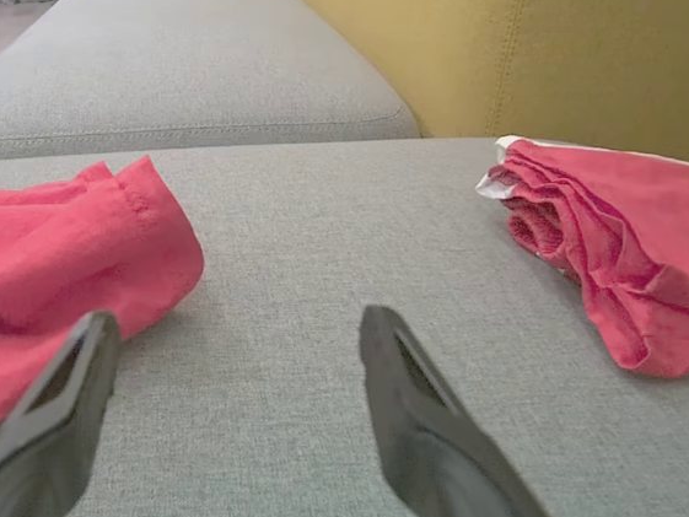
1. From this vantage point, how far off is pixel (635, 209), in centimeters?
29.3 cm
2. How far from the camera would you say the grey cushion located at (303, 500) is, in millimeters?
195 mm
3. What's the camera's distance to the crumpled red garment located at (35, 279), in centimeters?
21.0 cm
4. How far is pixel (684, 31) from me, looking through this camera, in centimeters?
62.1 cm
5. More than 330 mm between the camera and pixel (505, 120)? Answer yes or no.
Yes
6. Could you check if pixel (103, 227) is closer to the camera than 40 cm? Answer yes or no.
Yes
